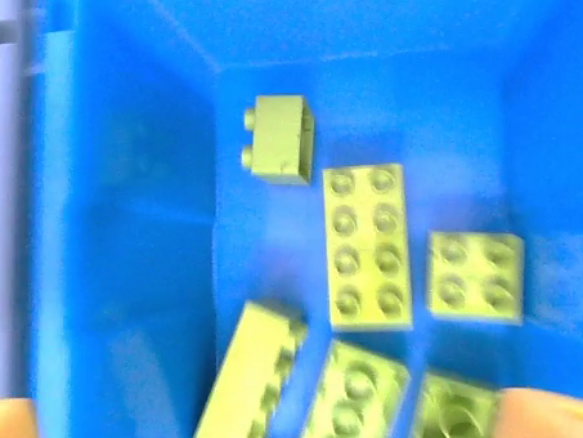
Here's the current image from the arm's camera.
By my estimate, the spot at pixel (301, 204) is 23 centimeters from the camera.
Of the green legos seen at (368, 246) and the bright blue bin seen at (142, 177), the more distant from the viewpoint is the green legos.
Looking at the spot at pixel (494, 146) and the spot at pixel (564, 107), the one further back is the spot at pixel (494, 146).
From the lens, the spot at pixel (198, 199) is about 22 centimeters away.
